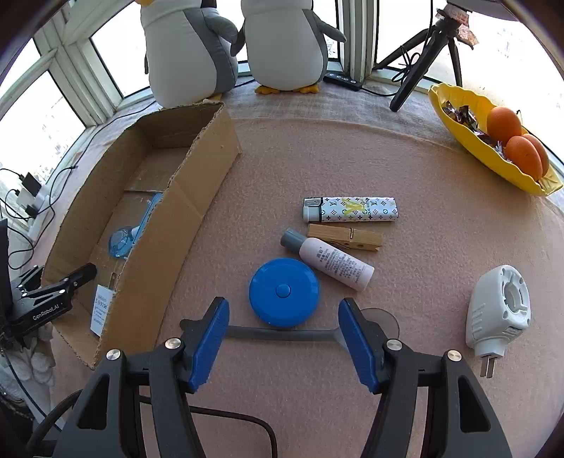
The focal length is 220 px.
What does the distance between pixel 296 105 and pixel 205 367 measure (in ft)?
1.03

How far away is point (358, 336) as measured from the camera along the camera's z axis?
82 millimetres

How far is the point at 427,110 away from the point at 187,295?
410 mm

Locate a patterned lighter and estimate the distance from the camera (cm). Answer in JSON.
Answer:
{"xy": [350, 209], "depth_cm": 16.8}

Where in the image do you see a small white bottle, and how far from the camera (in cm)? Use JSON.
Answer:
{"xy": [331, 260], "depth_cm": 14.4}

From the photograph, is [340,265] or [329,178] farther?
[329,178]

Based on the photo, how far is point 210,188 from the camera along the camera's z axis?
187 millimetres

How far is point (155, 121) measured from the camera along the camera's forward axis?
0.21 m

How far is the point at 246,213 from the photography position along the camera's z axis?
0.19m

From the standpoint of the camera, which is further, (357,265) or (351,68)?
(351,68)

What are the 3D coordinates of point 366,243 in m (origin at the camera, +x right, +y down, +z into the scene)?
(0.061, -0.002, 0.153)

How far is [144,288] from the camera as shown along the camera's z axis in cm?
12.9

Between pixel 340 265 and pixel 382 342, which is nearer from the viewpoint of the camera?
pixel 382 342

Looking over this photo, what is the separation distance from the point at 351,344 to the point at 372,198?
4.96 inches

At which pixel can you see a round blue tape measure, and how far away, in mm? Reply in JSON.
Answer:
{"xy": [283, 290], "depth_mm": 145}

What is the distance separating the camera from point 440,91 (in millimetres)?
195

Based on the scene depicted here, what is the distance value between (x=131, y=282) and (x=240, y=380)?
0.10 m

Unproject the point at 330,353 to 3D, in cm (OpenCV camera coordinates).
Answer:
(3.3, 7.5, 13.5)

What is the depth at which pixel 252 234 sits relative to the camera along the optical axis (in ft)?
0.59

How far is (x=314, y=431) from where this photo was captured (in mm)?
111

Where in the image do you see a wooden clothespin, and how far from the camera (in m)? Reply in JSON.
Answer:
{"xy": [347, 237], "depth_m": 0.157}
